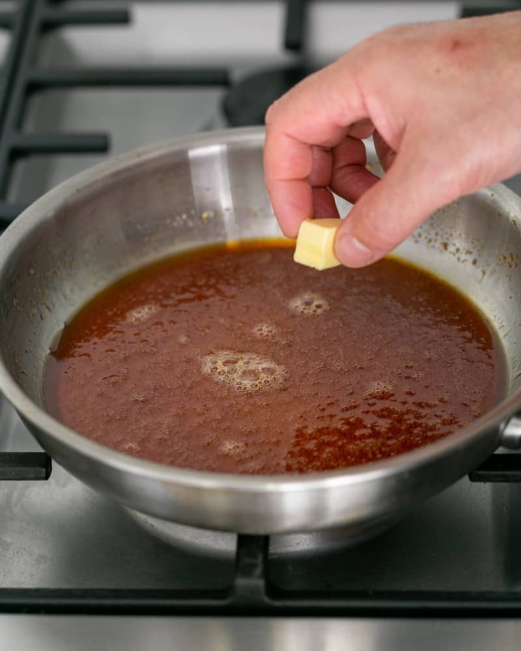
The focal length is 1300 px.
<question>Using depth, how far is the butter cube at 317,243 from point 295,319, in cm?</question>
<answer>around 7 centimetres</answer>
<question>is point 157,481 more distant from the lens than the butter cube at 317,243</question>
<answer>no</answer>
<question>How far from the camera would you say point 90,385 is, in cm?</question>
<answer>around 58 centimetres</answer>
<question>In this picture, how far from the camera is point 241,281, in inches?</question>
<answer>around 25 inches</answer>
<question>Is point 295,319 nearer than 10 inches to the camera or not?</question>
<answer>no</answer>
